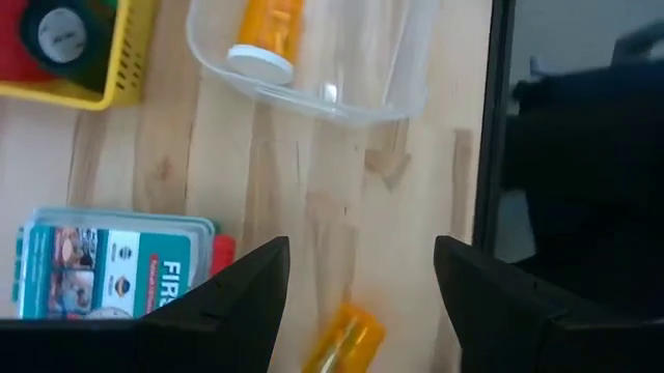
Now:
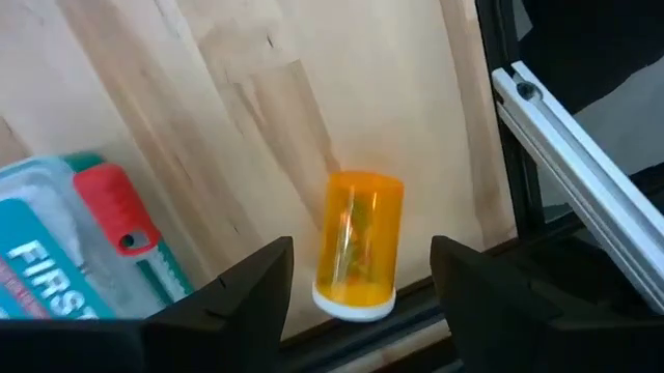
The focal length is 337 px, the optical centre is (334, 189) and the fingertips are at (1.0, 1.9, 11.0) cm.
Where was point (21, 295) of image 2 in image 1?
[151, 287]
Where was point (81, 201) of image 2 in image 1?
[210, 253]
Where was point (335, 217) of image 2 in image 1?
[334, 330]
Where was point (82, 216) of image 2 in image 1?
[206, 260]
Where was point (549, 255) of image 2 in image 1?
out of view
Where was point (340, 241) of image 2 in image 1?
[329, 351]
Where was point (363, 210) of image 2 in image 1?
[354, 337]
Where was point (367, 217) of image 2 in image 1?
[354, 342]
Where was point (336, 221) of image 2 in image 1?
[334, 334]
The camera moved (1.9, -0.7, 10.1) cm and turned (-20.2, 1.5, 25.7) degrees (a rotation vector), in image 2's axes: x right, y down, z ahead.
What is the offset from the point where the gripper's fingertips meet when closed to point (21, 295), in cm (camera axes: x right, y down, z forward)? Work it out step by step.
In image 1: (151, 287)
Lens distortion: small
Without the rotation = (151, 287) rotated by (20.2, -1.5, -25.7) degrees = (186, 236)
Disparity in x = 186 − 21 = 165 px
Pixels from centre = 186 − 334 = -148 px
Depth = (focal length × move right − pixels from centre × move ahead) / disparity = (337 × 1.9 − (-148) × 10.1) / 165 = (640.3 − (-1494.8)) / 165 = 2135.1 / 165 = 12.9 cm
Right of the camera ≈ -12.2 cm
Down from the camera ≈ 4.1 cm
Offset = (right, down, depth) − fingertips = (-12.2, 4.1, 12.9) − (1.0, 1.9, 11.0) = (-13.2, 2.2, 1.9) cm
Would closing now pinch that exact spot? no
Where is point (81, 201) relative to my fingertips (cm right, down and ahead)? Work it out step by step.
In image 1: (210, 253)
Lens distortion: small
Without the rotation = (210, 253) rotated by (20.2, -1.5, -25.7) degrees = (217, 186)
Disparity in x = 217 − 81 = 136 px
Pixels from centre = 217 − 334 = -117 px
Depth = (focal length × move right − pixels from centre × move ahead) / disparity = (337 × 1.9 − (-117) × 10.1) / 136 = (640.3 − (-1181.7)) / 136 = 1822 / 136 = 13.4 cm
Right of the camera = (x − centre x) × depth / focal length = (81 − 334) × 13.4 / 337 = -10.1 cm
Down from the camera = (y − centre y) × depth / focal length = (201 − 189) × 13.4 / 337 = 0.5 cm
Offset = (right, down, depth) − fingertips = (-10.1, 0.5, 13.4) − (1.0, 1.9, 11.0) = (-11.1, -1.4, 2.4) cm
Would closing now pinch that exact spot? no
